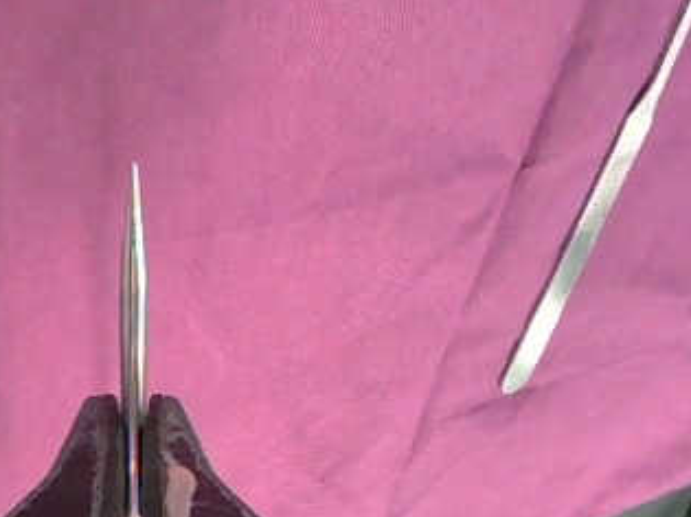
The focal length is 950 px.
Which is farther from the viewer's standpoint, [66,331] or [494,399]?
[494,399]

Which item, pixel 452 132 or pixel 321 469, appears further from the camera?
pixel 321 469

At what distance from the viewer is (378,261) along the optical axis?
0.225m

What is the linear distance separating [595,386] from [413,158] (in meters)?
0.150

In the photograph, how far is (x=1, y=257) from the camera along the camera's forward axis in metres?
0.165

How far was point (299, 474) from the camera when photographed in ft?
0.875

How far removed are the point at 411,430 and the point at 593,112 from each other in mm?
102

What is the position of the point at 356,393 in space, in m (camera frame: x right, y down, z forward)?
(0.002, 0.035, 0.253)

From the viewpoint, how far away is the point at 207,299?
0.201m

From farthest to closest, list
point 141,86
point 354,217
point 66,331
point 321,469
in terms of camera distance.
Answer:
point 321,469 > point 354,217 > point 66,331 > point 141,86

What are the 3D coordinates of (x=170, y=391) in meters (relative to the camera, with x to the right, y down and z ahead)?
(-0.040, 0.030, 0.213)

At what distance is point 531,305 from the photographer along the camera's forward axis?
0.910 ft

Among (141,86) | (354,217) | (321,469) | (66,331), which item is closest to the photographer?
(141,86)

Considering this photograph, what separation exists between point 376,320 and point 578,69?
0.239ft

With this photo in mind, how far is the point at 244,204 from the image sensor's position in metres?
0.191

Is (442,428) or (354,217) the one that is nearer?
(354,217)

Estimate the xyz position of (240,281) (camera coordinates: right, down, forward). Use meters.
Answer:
(-0.023, 0.005, 0.204)

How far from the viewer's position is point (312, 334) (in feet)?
0.755

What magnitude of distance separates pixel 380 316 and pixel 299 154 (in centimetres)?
6.2

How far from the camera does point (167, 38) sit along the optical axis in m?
0.158

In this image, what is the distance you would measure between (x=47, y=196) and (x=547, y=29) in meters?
0.110

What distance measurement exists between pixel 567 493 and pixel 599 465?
1.6 cm

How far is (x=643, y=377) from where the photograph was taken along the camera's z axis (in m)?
0.347
